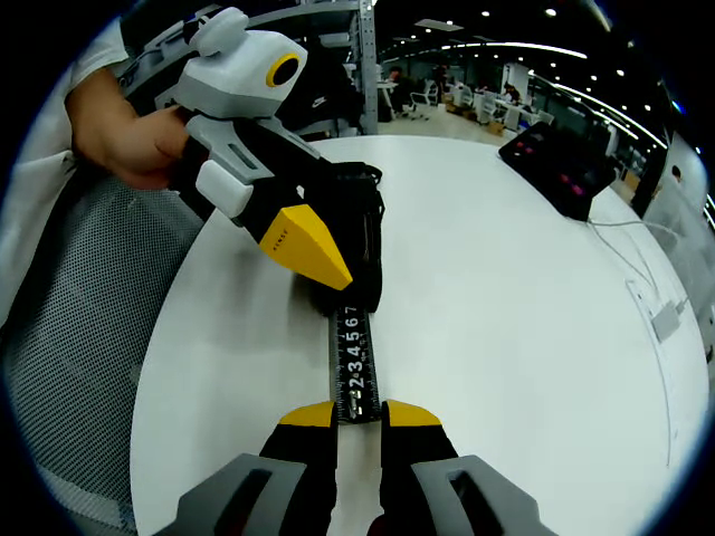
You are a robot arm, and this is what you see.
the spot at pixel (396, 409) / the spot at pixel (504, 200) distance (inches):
12.4
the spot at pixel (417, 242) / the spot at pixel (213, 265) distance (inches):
8.5
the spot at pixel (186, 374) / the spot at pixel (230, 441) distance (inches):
2.7
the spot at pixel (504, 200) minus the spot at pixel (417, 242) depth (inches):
2.0
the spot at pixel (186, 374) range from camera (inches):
5.5
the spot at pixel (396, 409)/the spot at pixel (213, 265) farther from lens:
spot at pixel (213, 265)
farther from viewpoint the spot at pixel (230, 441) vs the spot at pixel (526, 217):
spot at pixel (526, 217)
